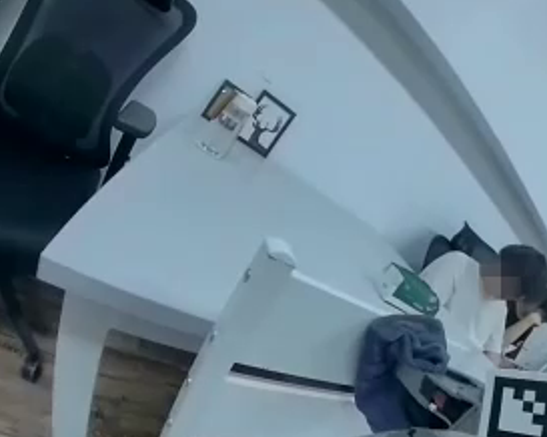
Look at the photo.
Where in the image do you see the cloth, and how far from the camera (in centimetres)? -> (389, 365), 28.2 cm
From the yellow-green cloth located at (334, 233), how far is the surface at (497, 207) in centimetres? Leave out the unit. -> not visible
